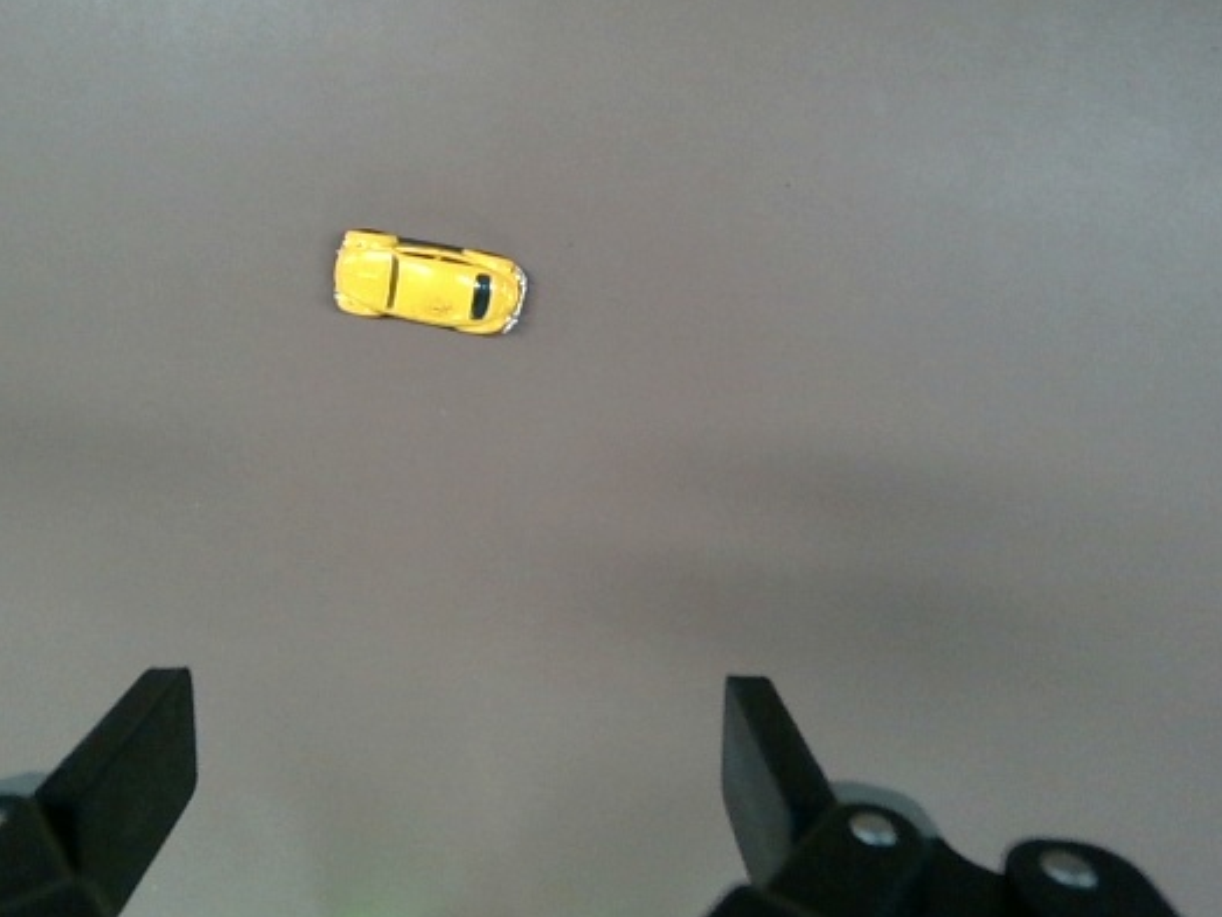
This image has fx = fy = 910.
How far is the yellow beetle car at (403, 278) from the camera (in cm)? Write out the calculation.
Actual size ~ 10.6 cm
Edge pixels: (337, 268), (523, 298)
Size in the image = sqrt((523 - 337)**2 + (298 - 268)**2) = 188 px
Depth = focal length * actual size / size in the image = 910 * 10.6 / 188 = 51.3 cm
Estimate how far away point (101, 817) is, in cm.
11.7
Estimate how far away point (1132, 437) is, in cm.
53.8
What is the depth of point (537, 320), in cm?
53.6
